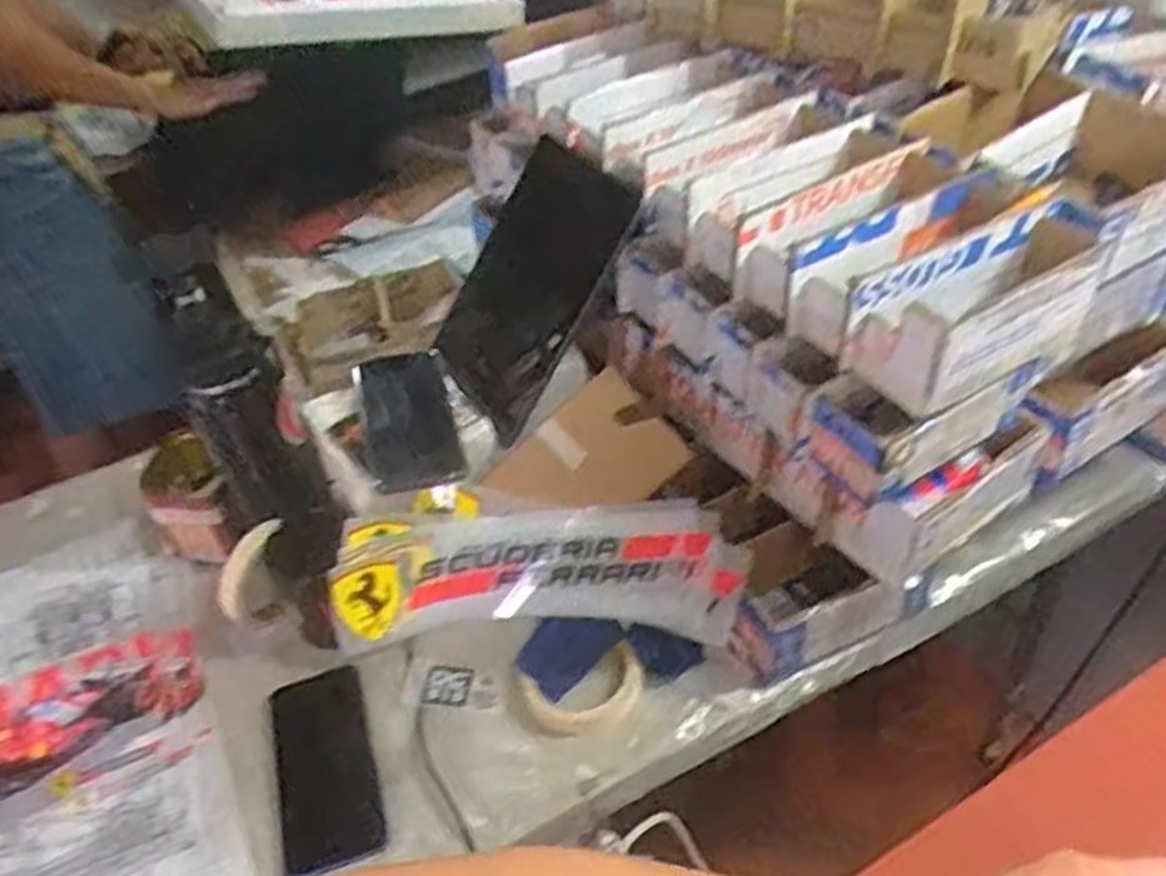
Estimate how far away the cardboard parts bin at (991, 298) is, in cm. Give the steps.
Opposite edges: (854, 375), (1101, 223)
True size: about 20.1 cm
Apparent size = sqrt((1101 - 854)^2 + (375 - 223)^2) = 290 px
Focal length: about 960 px
Distance from the camera = focal length * true size / apparent size = 960 * 20.1 / 290 = 66.5 cm
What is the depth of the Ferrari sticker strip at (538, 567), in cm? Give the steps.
Opposite edges: (327, 578), (749, 570)
True size: about 36.8 cm
Apparent size = sqrt((749 - 327)^2 + (578 - 570)^2) = 422 px
Distance from the camera = focal length * true size / apparent size = 960 * 36.8 / 422 = 83.7 cm
